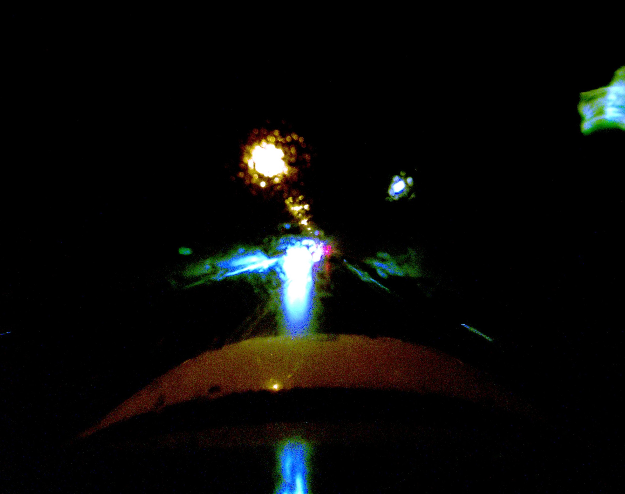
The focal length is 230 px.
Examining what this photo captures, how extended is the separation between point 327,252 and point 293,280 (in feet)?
52.4

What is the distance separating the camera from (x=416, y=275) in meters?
8.88

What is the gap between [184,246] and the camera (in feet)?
37.8

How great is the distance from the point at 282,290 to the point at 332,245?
18.6 m

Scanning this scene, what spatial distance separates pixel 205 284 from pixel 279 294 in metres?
4.32

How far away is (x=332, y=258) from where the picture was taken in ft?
87.3

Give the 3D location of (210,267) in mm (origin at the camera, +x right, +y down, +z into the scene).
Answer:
(-6349, 1297, 13974)

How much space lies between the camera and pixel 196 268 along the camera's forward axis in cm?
1238

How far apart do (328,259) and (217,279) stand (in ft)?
53.8

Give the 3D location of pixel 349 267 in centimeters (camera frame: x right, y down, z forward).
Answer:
(230, 152, 1627)

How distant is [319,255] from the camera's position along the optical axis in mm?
26557

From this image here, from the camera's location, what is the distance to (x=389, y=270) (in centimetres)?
1231

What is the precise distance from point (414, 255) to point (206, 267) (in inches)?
431

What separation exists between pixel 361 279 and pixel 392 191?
3972 millimetres

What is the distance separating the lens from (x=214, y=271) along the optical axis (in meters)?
14.2

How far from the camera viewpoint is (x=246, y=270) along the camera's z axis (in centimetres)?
1589

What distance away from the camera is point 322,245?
2660 cm

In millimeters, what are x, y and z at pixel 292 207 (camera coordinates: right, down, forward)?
(-2075, -3149, 19770)
